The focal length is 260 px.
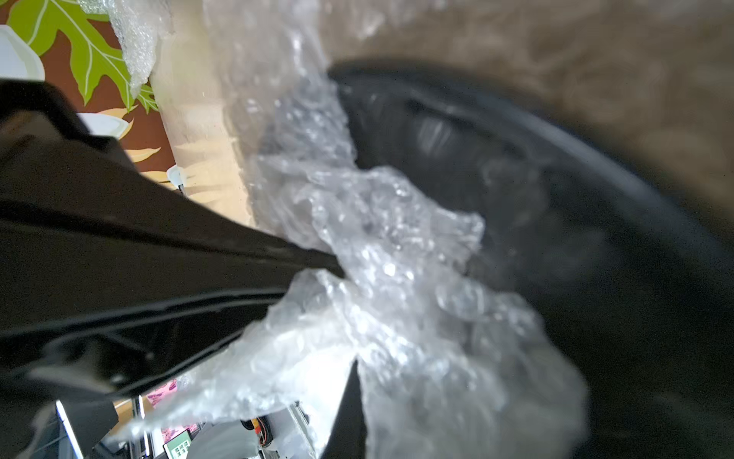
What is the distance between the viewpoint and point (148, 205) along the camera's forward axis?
6.1 cm

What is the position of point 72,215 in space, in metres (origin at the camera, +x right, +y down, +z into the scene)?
(-0.061, -0.003, 0.053)

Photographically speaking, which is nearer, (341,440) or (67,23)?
(341,440)

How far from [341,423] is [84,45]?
62.7 cm

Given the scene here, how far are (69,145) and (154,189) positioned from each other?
2.0cm

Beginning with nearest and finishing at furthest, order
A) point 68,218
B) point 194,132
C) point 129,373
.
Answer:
1. point 68,218
2. point 129,373
3. point 194,132

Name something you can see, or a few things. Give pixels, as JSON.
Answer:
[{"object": "black plate", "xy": [555, 198]}]

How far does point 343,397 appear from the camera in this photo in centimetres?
7.5

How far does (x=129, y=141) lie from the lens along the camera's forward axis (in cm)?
47.9

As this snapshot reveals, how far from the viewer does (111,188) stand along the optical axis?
60 millimetres

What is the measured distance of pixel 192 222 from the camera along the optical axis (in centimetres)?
6.4

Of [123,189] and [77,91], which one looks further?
[77,91]

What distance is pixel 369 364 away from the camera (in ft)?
0.233

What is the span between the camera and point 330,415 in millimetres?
95

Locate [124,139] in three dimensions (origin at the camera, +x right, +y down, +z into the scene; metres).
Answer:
(-0.442, -0.153, 0.473)

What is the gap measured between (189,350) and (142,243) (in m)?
0.045

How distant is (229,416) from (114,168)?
0.082 m

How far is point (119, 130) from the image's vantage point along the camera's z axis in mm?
463
